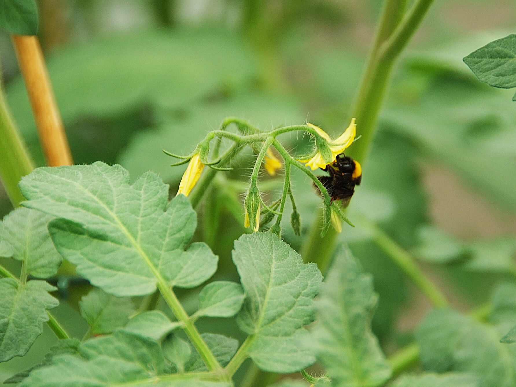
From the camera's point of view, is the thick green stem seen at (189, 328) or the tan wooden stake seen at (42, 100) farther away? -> The tan wooden stake.
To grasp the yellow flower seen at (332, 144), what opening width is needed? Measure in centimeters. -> Around 1.9 cm.
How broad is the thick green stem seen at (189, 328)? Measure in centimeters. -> Around 0.4 cm.
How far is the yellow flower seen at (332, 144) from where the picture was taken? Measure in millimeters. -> Around 336 mm.
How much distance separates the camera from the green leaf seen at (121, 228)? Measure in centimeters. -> Around 30.6 cm.
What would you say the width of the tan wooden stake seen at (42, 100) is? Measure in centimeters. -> Around 1.3 cm.
